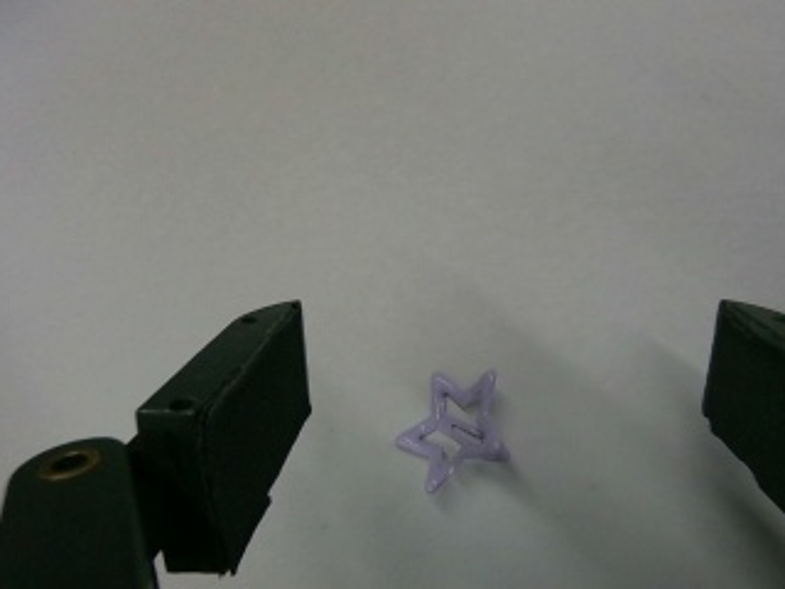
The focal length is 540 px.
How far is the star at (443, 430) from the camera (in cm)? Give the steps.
Actual size ≈ 2.4 cm
Edges: (395, 439), (496, 422)
Apparent size = √((496 - 395)² + (439 - 422)²) = 102 px
Depth = focal length × actual size / apparent size = 540 × 2.4 / 102 = 12.7 cm
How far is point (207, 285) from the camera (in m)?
0.16
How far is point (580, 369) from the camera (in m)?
0.12
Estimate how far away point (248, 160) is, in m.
0.18
